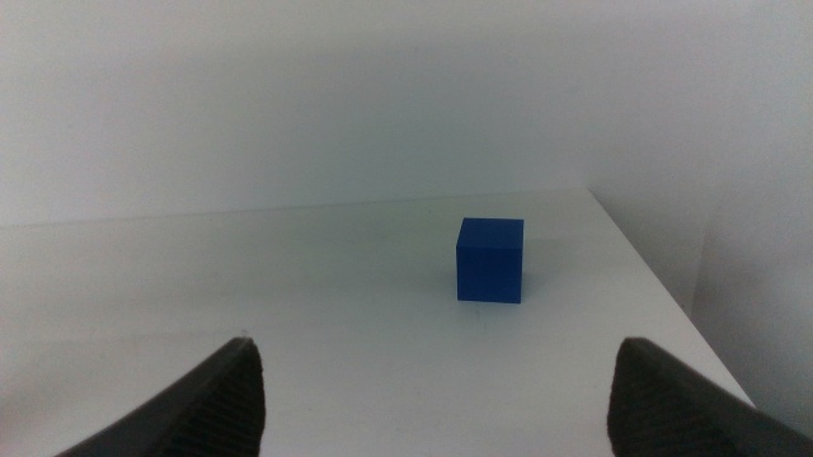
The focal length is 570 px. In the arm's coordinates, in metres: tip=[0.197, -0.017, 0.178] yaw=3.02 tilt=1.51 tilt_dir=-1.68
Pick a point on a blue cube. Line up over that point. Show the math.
Blue cube: at (490, 259)
Spot straight below the gripper: below the image
Gap right in the image ≈ 0.049 m
Gap up in the image ≈ 0.301 m
Image right, in the arm's axes = (cos(yaw), sin(yaw)) = (cos(3.02), sin(3.02)) = (-0.993, 0.121)
Image up, in the arm's axes = (-sin(yaw), cos(yaw)) = (-0.121, -0.993)
Move = gap right × image right + gap up × image up = 0.049 × (-0.993, 0.121) + 0.301 × (-0.121, -0.993) = (-0.085, -0.293) m
Goal = tip + move = (0.197, -0.017) + (-0.085, -0.293) = (0.112, -0.310) m
Length of the move = √((-0.085)² + (-0.293)²) = 0.305 m
Lined up before the move (within 0.02 m)? 0.305 ≥ 0.02, so no
